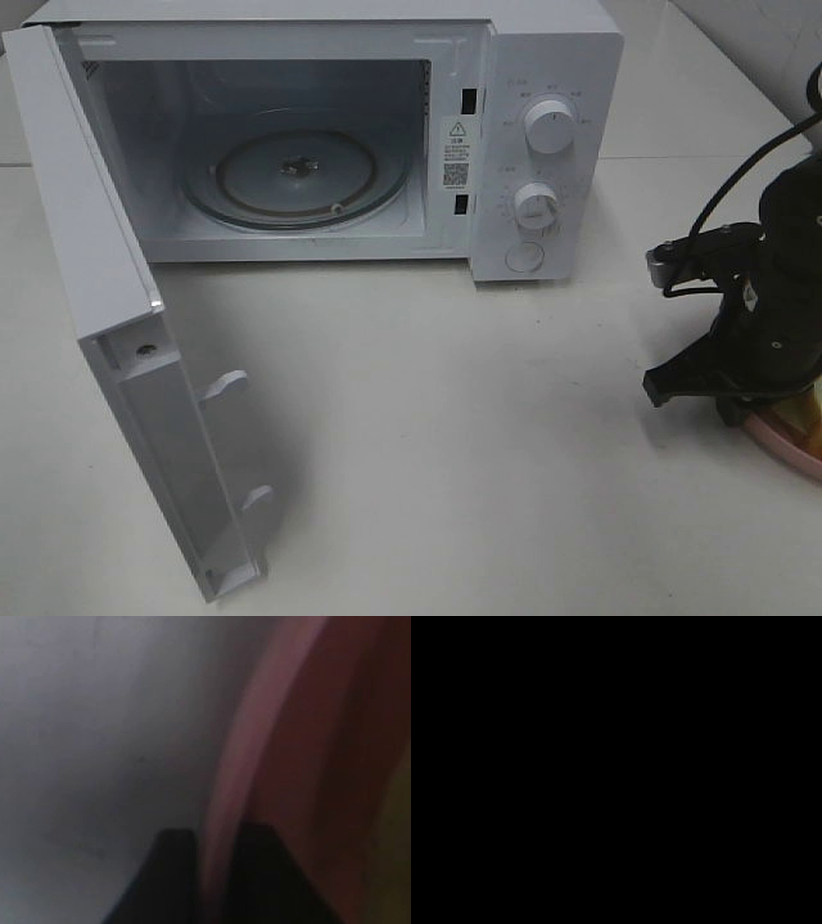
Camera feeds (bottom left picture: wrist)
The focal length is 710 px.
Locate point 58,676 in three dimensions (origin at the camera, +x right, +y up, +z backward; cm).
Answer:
(-2.5, 1.6, -12.2)

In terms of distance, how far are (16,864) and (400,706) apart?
0.07 metres

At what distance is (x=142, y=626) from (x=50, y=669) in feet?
0.06

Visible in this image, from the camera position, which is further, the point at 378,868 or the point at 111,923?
the point at 378,868

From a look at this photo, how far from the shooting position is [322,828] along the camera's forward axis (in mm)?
126

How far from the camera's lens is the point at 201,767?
0.13 metres

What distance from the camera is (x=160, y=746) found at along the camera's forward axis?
0.424 ft

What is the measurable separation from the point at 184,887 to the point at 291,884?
0.01m

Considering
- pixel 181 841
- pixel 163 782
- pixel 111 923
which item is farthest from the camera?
pixel 163 782

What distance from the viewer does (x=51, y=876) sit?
0.13 m

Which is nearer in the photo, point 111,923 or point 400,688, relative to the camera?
point 111,923

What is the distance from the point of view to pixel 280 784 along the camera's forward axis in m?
0.12

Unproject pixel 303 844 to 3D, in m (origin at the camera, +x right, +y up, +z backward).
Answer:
(0.017, -0.013, -0.126)

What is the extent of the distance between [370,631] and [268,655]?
1.9cm

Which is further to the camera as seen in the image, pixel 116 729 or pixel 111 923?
pixel 116 729

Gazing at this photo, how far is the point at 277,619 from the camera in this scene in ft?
0.41

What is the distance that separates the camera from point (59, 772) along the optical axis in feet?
0.42

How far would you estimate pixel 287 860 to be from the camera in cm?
10.4

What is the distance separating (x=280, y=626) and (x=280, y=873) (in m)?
0.05

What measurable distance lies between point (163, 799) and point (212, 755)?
0.040 ft

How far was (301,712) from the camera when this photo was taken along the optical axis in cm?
11.9

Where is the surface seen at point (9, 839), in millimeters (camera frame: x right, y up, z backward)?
(-35, -12, -130)

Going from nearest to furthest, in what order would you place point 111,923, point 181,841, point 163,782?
point 111,923
point 181,841
point 163,782
